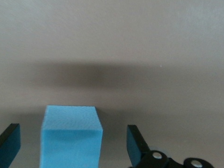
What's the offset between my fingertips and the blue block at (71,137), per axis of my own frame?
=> 0.2 centimetres left, then 0.5 centimetres down, then 0.7 centimetres back
